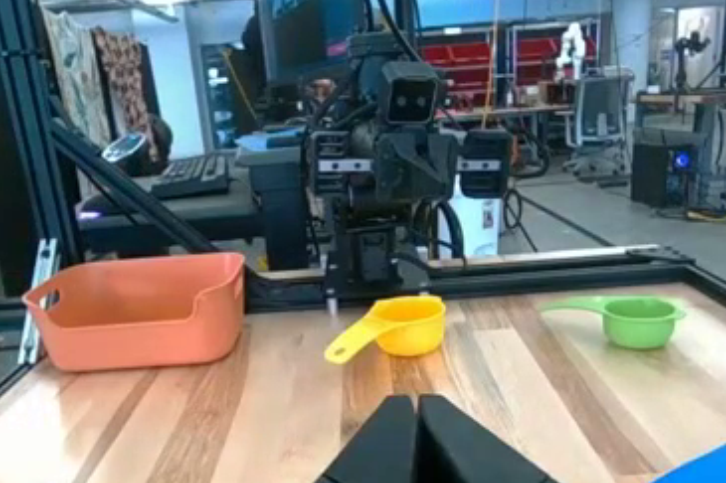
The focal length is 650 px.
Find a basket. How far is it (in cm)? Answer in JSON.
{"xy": [118, 293], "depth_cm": 72.4}
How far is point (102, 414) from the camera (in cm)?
55.0
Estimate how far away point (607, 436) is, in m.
0.461
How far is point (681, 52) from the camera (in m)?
4.870
